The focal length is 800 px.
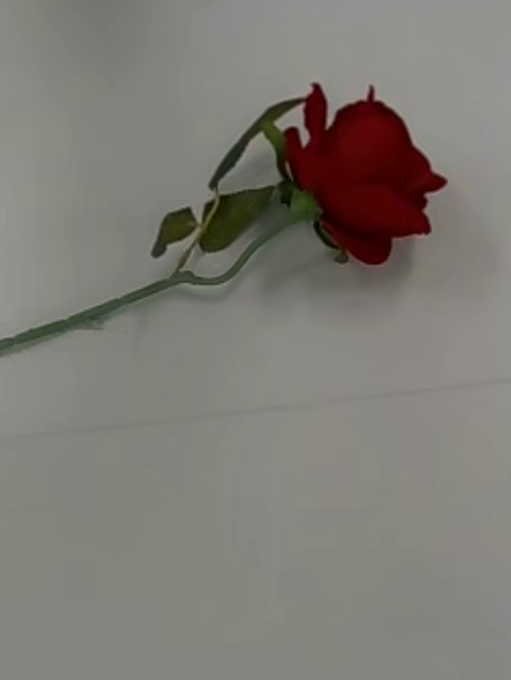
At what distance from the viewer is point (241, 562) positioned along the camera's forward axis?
380mm

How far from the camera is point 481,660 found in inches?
13.45

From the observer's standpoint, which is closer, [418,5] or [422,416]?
[422,416]

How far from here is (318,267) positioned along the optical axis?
439 millimetres

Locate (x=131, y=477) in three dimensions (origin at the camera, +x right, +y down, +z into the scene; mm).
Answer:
(-64, 71, 411)

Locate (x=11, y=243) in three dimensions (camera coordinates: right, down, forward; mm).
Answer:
(-151, -60, 493)

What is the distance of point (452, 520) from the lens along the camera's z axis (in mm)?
369

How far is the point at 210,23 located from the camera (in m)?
0.536

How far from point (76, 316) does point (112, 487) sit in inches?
4.15

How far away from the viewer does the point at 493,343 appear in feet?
1.315

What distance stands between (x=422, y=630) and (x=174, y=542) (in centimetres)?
12.3

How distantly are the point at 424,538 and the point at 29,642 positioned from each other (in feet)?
0.643

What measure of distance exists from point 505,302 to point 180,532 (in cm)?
20.0

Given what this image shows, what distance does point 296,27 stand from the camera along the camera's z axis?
0.519 m

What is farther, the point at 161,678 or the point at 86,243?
the point at 86,243

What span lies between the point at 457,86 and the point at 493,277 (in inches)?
5.12

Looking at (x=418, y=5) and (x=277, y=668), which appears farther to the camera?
(x=418, y=5)

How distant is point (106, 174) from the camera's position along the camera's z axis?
500 millimetres

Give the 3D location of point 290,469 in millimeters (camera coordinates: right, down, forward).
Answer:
(17, 64, 395)

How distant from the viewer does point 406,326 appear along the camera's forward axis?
0.414m

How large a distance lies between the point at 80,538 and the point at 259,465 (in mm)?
98
